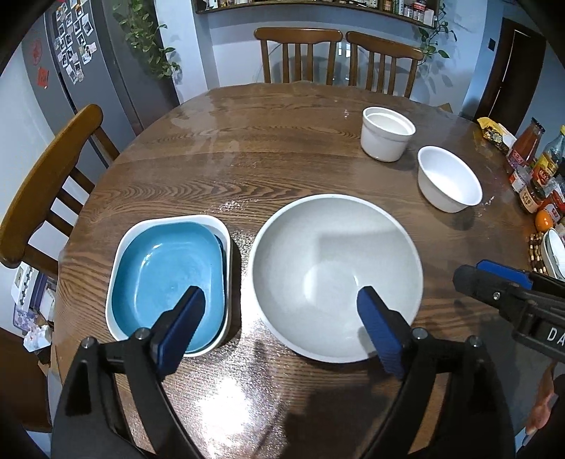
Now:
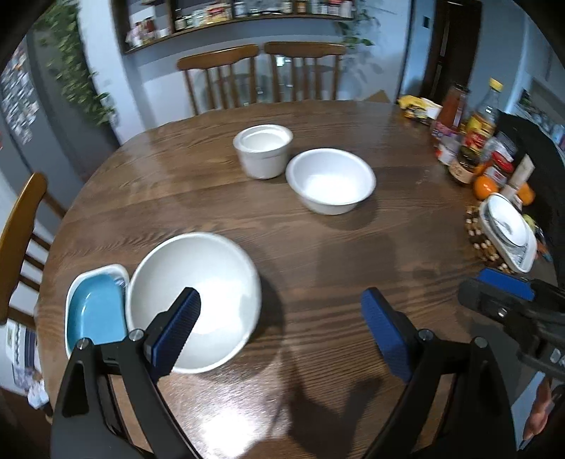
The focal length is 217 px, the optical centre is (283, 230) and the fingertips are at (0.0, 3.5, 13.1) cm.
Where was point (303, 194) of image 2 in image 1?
[436, 185]
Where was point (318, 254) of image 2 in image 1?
[436, 246]
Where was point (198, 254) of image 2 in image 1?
[343, 220]
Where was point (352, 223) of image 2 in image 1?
[458, 224]
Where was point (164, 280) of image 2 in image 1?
[289, 243]
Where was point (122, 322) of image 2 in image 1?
[213, 284]
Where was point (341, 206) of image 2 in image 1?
[464, 205]
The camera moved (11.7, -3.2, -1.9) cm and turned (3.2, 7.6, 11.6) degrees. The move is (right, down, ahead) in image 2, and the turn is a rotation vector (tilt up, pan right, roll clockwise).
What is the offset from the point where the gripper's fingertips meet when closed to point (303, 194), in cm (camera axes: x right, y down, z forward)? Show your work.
Same point in image 1: (436, 185)
Lens distortion: too large to triangulate
Depth by eye ≈ 25.3 cm
Right of the camera = (x - centre x) * depth / focal length = (303 - 283) * 25.3 / 217 = 2.3 cm
Down from the camera = (y - centre y) * depth / focal length = (194 - 230) * 25.3 / 217 = -4.2 cm
Offset = (right, down, depth) - fingertips = (2.3, -4.2, 25.3) - (0.0, 3.5, 13.1) = (2.3, -7.7, 12.2) cm
If I closed now, would that point be between the fingertips? no
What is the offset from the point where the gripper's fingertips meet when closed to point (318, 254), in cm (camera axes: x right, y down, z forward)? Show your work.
Same point in image 1: (436, 246)
Lens distortion: too large to triangulate
Depth by eye ≈ 26.0 cm
Right of the camera = (x - centre x) * depth / focal length = (318 - 283) * 26.0 / 217 = 4.2 cm
Down from the camera = (y - centre y) * depth / focal length = (254 - 230) * 26.0 / 217 = 2.9 cm
Offset = (right, down, depth) - fingertips = (4.2, 2.9, 26.0) - (0.0, 3.5, 13.1) = (4.2, -0.6, 12.9) cm
If I closed now, would that point be between the fingertips? no
